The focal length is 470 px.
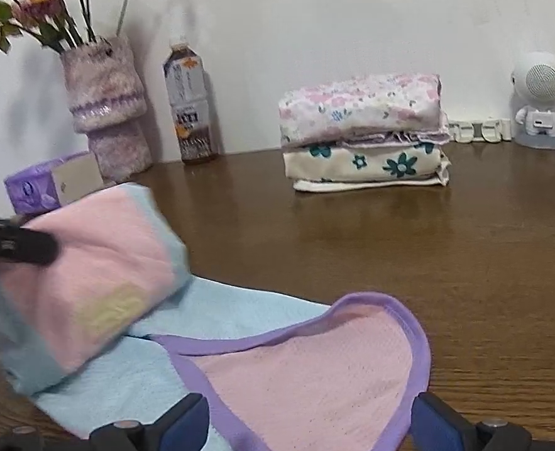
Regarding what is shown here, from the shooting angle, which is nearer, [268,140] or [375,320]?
[375,320]

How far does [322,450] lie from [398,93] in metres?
0.361

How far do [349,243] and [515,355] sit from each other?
0.596ft

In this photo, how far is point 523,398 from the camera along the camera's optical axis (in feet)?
0.599

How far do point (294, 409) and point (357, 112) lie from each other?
0.321 m

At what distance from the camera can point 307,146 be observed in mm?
492

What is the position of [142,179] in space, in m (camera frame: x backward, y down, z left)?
(-0.737, -0.077, 0.217)

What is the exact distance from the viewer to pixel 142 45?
2.579ft

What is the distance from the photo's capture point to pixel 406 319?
9.68 inches

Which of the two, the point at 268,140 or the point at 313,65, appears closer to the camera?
the point at 313,65

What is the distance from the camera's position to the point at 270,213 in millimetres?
471

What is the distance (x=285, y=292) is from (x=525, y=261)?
17.0 centimetres

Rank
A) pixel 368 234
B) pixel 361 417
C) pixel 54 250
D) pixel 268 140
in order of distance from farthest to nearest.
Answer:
pixel 268 140
pixel 368 234
pixel 54 250
pixel 361 417

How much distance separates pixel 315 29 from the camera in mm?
682

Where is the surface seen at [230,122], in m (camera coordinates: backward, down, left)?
(-0.787, -0.176, 0.081)

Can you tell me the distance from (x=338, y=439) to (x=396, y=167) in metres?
0.338

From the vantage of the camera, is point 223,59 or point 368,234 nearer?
point 368,234

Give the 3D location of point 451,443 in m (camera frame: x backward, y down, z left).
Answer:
(-0.093, 0.049, -0.039)

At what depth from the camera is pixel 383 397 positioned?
20.3cm

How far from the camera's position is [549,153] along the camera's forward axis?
0.529 meters

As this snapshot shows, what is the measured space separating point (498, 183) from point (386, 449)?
0.359 m

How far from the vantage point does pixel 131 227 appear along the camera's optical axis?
280 mm

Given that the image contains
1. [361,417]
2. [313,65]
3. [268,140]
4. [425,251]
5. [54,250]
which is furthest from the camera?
[268,140]
